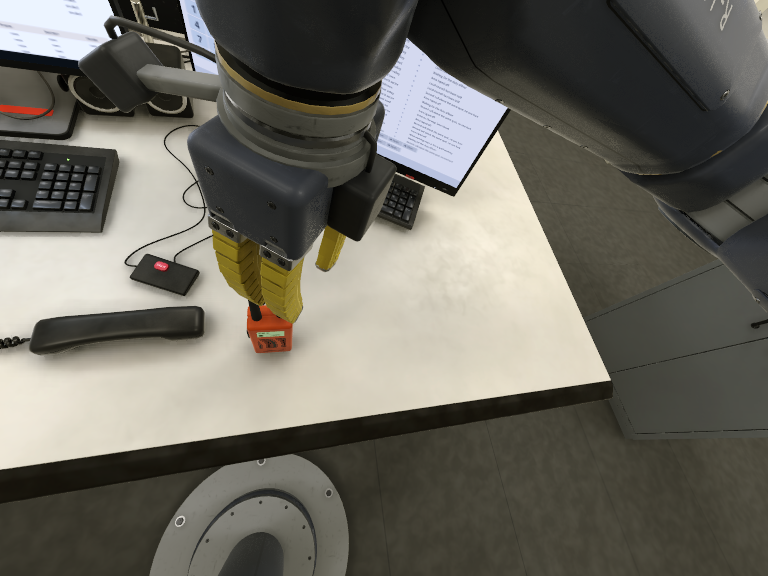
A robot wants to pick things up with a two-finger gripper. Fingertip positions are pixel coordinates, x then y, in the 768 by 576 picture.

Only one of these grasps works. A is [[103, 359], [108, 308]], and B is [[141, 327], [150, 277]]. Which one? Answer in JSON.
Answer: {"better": "A", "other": "finger_hits_object"}

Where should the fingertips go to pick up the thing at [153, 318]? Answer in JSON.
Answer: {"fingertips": [[132, 357], [142, 305]]}

